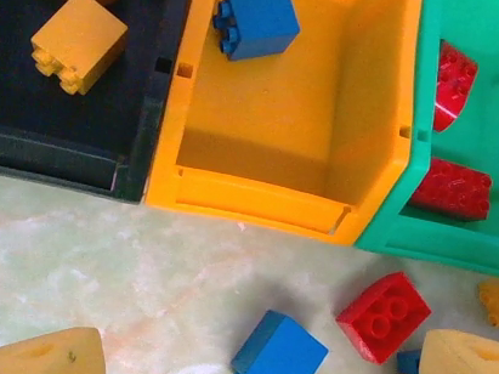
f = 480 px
If the black bin at pixel column 13, row 137 were shoved to the left across the picture, would it head toward the middle or the edge?
[a] the middle
[b] the edge
[b] the edge
Trimming a strip off just one side edge, which side, right or left, would you crop to cut out the red brick at pixel column 384, row 315 but keep the loose blue brick at pixel column 281, row 362?
[a] left
[b] right
[b] right
If the red brick at pixel column 384, row 315 were slid sideways to the farther side edge of the photo, which edge would it reach, left or right?
[a] left
[b] right
[a] left
